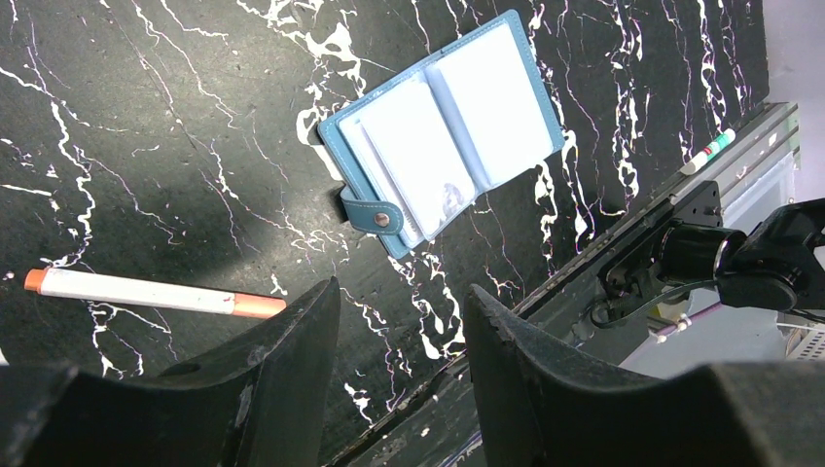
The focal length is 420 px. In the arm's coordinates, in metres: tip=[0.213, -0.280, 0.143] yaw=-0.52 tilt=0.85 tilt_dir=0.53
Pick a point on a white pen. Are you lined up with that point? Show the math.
White pen: at (147, 290)
Spot straight below the gripper: (298, 237)
Gap right in the image: about -0.083 m
Gap up in the image: about -0.021 m
Image right, in the arm's axes = (cos(yaw), sin(yaw)) = (cos(-0.52), sin(-0.52)) = (0.868, -0.497)
Image up, in the arm's axes = (-sin(yaw), cos(yaw)) = (0.497, 0.868)
Move = gap right * image right + gap up * image up = -0.083 * (0.868, -0.497) + (-0.021) * (0.497, 0.868) = (-0.082, 0.023) m
Goal = tip + move = (0.213, -0.280) + (-0.082, 0.023) = (0.131, -0.257) m
Length of the move = sqrt((-0.082)^2 + 0.023^2) = 0.085 m
Lined up (within 0.02 m)? 0.085 >= 0.02, so no
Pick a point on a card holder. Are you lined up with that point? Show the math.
Card holder: at (457, 108)
Spot straight below the gripper: (298, 237)
Gap right in the image: about 0.101 m
Gap up in the image: about 0.081 m
Image right, in the arm's axes = (cos(yaw), sin(yaw)) = (cos(-0.52), sin(-0.52)) = (0.868, -0.497)
Image up, in the arm's axes = (-sin(yaw), cos(yaw)) = (0.497, 0.868)
Move = gap right * image right + gap up * image up = 0.101 * (0.868, -0.497) + 0.081 * (0.497, 0.868) = (0.128, 0.020) m
Goal = tip + move = (0.213, -0.280) + (0.128, 0.020) = (0.341, -0.260) m
Length of the move = sqrt(0.128^2 + 0.020^2) = 0.130 m
Lined up (within 0.02 m)? 0.130 >= 0.02, so no
